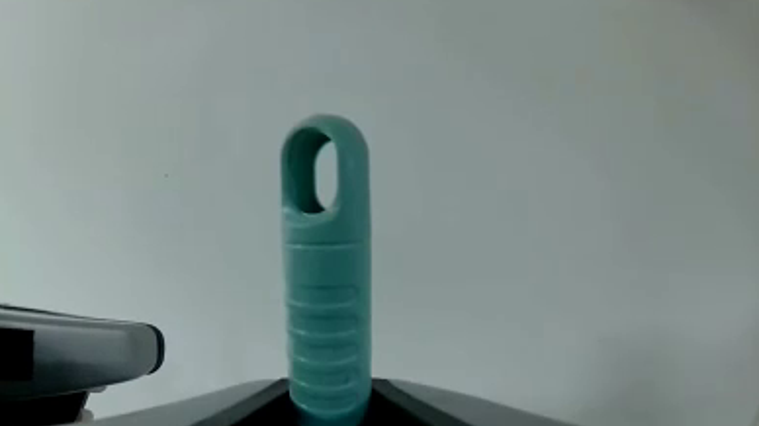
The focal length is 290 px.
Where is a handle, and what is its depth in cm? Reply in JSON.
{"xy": [325, 239], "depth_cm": 7.3}
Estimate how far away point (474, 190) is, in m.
0.194
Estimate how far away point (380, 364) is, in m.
0.210
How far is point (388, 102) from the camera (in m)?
0.201
